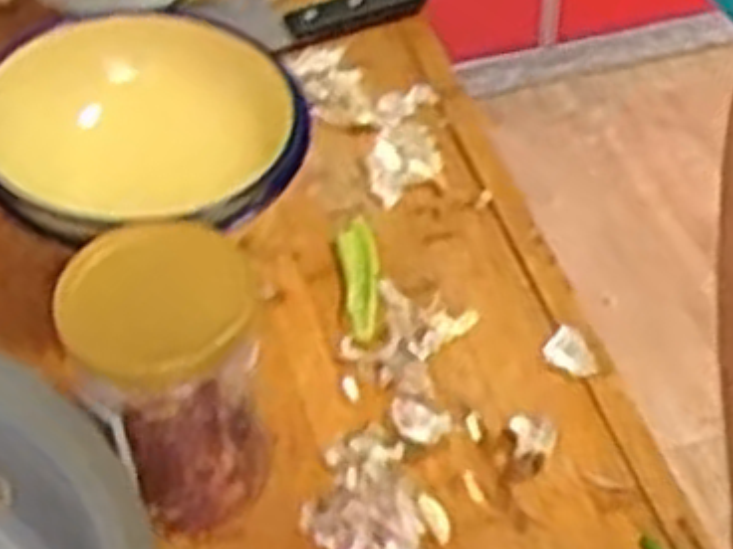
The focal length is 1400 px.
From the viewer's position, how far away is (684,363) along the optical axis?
1650 millimetres

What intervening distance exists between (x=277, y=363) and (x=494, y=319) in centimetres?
11.7

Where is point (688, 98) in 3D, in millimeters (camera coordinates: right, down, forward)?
(428, -235, 1883)

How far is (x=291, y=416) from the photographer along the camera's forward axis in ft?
2.253

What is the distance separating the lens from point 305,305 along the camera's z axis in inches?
28.76

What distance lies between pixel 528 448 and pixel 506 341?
0.227 ft

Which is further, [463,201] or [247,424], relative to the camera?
[463,201]

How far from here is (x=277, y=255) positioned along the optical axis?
2.475 ft

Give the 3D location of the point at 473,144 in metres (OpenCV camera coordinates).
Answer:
(0.062, -0.076, 0.820)

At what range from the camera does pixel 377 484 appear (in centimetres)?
64.3

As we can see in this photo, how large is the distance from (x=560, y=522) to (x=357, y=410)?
0.113 meters

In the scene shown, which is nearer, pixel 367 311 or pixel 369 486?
pixel 369 486

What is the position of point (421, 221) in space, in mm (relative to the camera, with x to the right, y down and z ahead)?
(30, -29, 779)

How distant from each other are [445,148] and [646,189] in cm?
102.7

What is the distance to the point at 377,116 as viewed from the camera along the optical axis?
0.823m

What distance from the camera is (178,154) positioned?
29.96 inches

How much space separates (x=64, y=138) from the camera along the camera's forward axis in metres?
0.717

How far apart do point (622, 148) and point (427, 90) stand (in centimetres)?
101.8

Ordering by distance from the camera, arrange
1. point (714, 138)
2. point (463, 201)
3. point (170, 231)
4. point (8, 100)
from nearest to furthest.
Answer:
1. point (170, 231)
2. point (8, 100)
3. point (463, 201)
4. point (714, 138)

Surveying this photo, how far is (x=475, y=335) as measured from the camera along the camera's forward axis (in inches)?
28.37

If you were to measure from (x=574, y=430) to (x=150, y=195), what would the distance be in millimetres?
257

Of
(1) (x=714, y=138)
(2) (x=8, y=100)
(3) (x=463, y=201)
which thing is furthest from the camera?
(1) (x=714, y=138)

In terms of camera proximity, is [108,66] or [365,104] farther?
[365,104]
